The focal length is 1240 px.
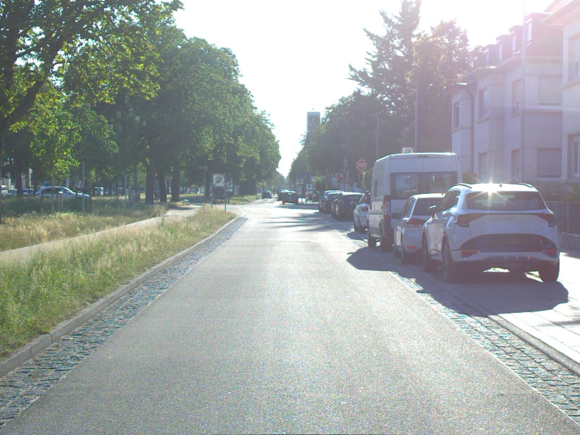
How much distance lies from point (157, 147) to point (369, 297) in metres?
48.0

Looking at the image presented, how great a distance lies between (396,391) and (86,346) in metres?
3.97

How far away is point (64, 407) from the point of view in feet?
28.9

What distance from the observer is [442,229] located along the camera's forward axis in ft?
72.6

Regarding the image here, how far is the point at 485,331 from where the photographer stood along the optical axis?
549 inches

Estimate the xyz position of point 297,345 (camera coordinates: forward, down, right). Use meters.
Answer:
(12.28, 1.26, 0.07)

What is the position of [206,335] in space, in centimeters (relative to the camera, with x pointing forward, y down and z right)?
(1301, 122, -87)

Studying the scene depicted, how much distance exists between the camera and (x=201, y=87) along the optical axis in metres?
72.2

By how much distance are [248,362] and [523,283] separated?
10460 millimetres

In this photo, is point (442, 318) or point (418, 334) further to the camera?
point (442, 318)

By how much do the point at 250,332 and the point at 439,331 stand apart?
2.20 m

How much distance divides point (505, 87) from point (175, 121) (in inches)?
831

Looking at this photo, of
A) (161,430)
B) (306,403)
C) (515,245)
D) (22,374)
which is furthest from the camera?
(515,245)

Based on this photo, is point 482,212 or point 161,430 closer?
point 161,430

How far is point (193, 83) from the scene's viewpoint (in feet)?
236

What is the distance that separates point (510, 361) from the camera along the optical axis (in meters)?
11.6

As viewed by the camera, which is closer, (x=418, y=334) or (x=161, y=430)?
(x=161, y=430)

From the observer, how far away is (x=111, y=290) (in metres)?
17.3

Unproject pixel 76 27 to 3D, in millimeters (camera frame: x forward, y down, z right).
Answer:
(35245, -5347, -6044)

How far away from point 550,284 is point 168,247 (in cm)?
960

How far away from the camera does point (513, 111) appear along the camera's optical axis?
2236 inches

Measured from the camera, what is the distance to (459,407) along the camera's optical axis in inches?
358

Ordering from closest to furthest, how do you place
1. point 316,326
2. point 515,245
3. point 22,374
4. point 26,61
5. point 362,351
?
point 22,374 → point 362,351 → point 316,326 → point 515,245 → point 26,61
